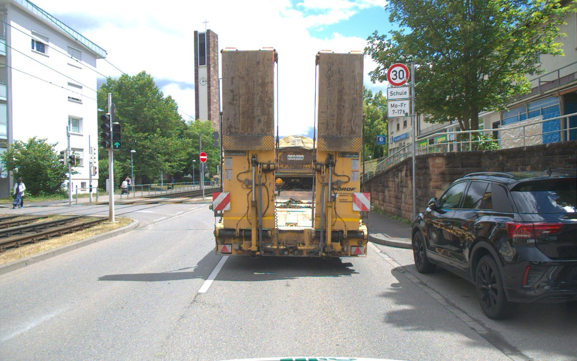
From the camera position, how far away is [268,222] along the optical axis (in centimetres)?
773

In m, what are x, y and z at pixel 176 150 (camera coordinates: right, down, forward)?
(-14.50, -3.22, 60.13)

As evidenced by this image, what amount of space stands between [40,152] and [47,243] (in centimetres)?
2347

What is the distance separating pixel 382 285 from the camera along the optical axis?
7.06 m

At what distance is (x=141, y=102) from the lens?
54.1 meters

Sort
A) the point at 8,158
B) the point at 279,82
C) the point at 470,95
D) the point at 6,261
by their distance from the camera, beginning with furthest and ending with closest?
the point at 8,158, the point at 470,95, the point at 6,261, the point at 279,82

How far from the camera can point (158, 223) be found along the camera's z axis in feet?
52.8

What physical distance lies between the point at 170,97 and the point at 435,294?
5525 centimetres

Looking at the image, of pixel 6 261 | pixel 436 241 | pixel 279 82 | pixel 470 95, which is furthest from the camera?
pixel 470 95

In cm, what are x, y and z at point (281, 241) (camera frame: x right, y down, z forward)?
(-19, 100, 804)

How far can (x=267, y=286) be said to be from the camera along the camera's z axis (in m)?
7.48

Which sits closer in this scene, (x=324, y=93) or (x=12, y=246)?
(x=324, y=93)

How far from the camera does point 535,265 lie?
15.8ft

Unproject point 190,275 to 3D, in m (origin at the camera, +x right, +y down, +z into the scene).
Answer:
(-1.60, 1.46, 7.56)

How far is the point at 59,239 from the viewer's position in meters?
12.8

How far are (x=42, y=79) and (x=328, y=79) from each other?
36547 mm

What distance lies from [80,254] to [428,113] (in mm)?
12433

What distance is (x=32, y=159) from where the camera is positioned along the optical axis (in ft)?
107

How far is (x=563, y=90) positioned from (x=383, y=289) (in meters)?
16.3

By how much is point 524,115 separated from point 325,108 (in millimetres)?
18683

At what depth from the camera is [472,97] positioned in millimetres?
15480

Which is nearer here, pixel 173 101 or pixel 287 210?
pixel 287 210

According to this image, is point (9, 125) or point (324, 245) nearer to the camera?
point (324, 245)
